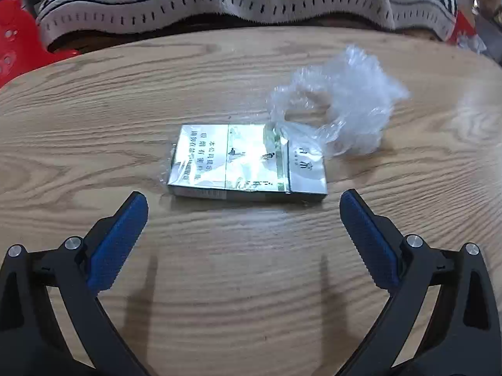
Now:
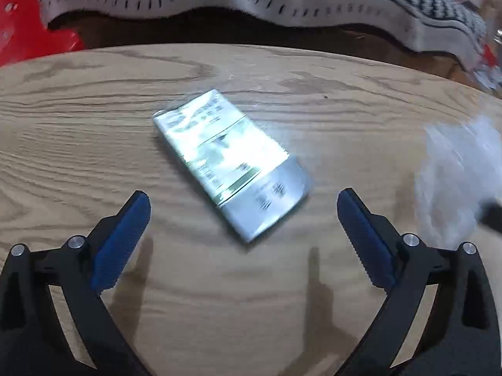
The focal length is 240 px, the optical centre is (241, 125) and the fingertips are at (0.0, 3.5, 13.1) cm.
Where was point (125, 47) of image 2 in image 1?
[134, 42]
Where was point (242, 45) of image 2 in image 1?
[234, 28]
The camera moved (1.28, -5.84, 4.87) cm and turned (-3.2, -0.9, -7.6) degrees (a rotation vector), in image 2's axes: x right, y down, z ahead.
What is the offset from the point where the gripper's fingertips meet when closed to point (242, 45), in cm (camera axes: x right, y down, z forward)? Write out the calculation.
Match in image 1: (234, 28)
Lens distortion: too large to triangulate
Depth by eye ≈ 24.6 cm
Right of the camera ≈ 0.2 cm
Down from the camera ≈ -8.6 cm
From the fingertips = (right, down, depth) - fingertips = (0.2, -8.6, 24.6) - (0.0, 3.5, 13.1) = (0.2, -12.1, 11.5) cm
Between the fingers? no
